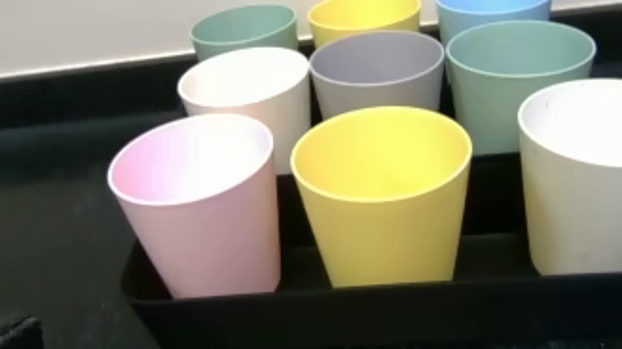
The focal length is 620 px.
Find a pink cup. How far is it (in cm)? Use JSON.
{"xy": [190, 173], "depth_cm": 29.6}
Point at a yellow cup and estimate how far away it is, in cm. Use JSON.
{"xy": [380, 160], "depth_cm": 29.2}
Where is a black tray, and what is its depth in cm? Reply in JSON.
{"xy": [501, 304], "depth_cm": 26.2}
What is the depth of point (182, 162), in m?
0.293
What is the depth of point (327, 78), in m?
0.334
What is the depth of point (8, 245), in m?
0.394
